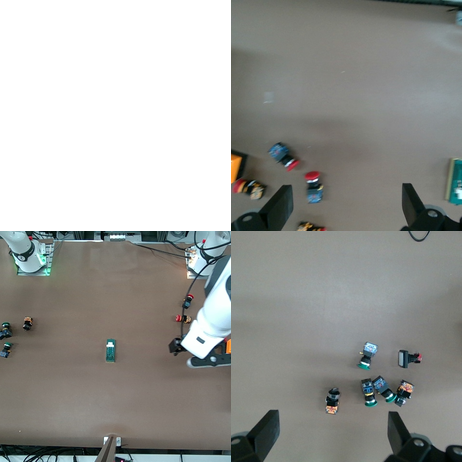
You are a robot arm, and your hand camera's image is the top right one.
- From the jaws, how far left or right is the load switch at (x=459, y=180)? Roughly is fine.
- right: 27 cm
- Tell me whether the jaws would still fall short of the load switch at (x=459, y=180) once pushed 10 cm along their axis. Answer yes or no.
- yes
